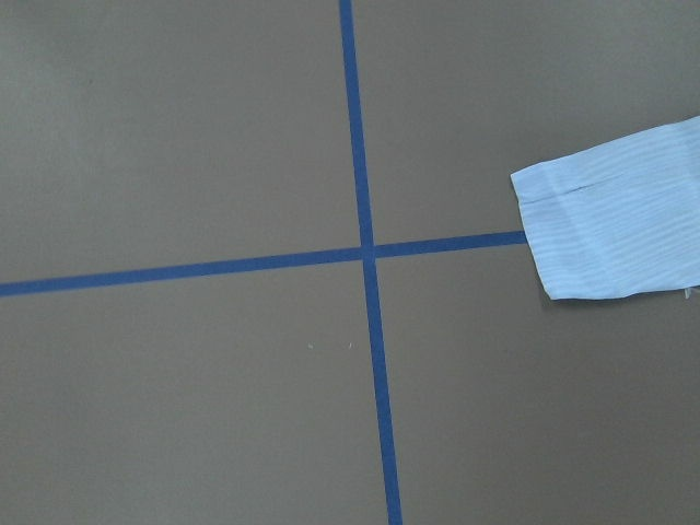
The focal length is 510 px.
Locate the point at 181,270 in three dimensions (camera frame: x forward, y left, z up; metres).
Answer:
(0.389, 0.130, -0.004)

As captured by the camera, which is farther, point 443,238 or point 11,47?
point 11,47

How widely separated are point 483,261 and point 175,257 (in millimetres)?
235

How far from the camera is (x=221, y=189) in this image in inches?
15.56

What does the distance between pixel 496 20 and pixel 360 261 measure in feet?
0.724

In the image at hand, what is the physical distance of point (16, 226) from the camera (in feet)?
1.304

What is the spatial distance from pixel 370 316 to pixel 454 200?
0.358 ft

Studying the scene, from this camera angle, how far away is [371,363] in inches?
14.84

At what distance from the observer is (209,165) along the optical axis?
0.398 metres

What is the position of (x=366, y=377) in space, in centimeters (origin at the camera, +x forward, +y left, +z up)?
(37.6, -1.2, -8.3)

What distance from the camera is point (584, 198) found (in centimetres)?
38.4

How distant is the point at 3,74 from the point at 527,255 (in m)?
0.442

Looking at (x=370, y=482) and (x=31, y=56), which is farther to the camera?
(x=31, y=56)

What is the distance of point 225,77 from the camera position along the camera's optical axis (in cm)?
40.5

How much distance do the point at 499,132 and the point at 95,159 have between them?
317 millimetres

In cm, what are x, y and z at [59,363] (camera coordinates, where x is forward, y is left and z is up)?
(38.5, 22.0, -7.4)

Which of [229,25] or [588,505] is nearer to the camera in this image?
[588,505]

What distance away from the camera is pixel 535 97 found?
395 millimetres

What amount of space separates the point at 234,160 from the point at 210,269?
0.087 m

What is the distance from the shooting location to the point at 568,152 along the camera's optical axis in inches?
15.35

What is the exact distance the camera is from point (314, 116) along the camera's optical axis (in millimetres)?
399
